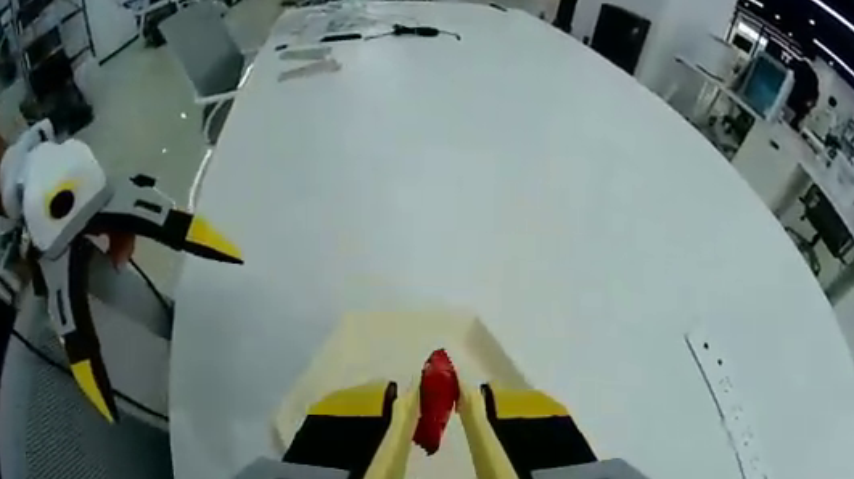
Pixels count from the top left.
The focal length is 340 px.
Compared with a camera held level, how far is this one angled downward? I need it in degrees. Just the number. 50
